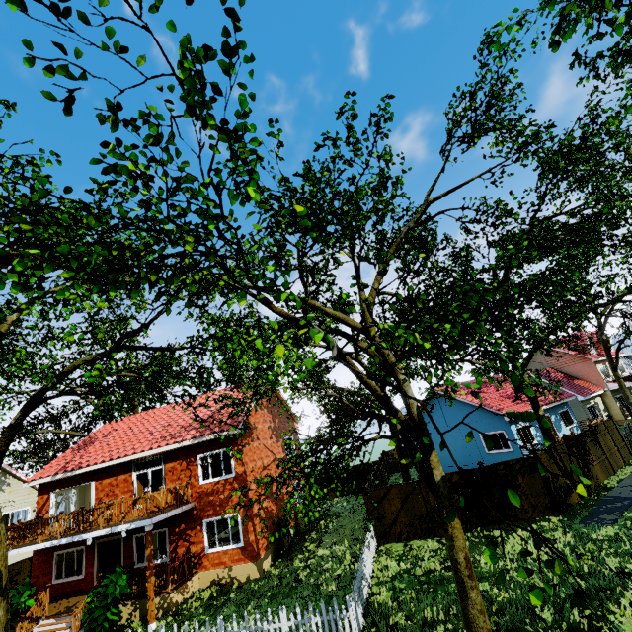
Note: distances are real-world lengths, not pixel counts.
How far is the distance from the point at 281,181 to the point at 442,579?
13.6 metres

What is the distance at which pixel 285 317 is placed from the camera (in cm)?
560

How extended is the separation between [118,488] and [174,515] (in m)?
3.88

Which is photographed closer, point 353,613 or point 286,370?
point 286,370

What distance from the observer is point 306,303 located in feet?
13.9

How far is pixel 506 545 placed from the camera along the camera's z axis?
12039 mm

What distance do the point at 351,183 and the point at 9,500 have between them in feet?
108

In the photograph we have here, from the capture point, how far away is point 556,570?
2.40 metres

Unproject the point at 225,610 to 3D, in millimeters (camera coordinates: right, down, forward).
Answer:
(-3433, 11201, 12008)

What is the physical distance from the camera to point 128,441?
1859 cm

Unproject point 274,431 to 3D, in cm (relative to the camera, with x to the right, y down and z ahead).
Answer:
(-279, 764, 2098)

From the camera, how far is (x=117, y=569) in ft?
41.6

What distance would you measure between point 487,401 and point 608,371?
774 inches

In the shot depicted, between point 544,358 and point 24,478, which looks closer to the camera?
point 24,478

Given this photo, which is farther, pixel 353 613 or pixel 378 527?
pixel 378 527

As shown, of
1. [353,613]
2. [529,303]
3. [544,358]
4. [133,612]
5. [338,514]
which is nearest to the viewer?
[529,303]

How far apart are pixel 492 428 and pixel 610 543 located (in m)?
13.1

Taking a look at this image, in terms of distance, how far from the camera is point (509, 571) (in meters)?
10.4

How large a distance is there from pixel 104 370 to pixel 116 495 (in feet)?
50.8

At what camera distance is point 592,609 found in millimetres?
7828

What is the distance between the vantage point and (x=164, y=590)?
1328 centimetres

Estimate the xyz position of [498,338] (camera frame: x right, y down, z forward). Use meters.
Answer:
(4.31, 0.53, 7.47)

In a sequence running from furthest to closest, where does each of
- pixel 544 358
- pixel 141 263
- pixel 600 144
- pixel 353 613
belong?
pixel 544 358 → pixel 600 144 → pixel 353 613 → pixel 141 263
